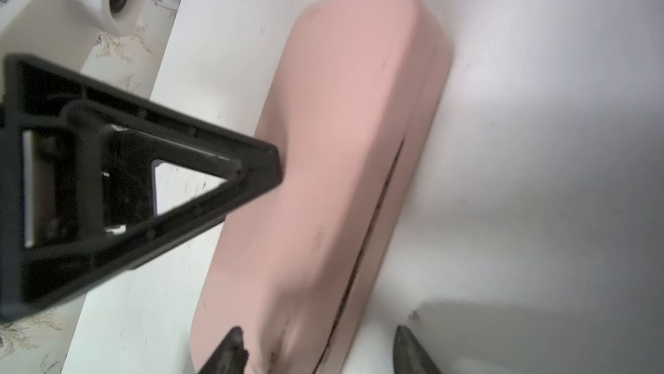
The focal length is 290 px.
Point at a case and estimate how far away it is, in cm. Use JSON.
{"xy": [345, 141], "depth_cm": 9.4}
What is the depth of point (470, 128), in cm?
9.4
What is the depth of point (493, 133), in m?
0.09
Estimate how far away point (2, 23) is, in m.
0.09
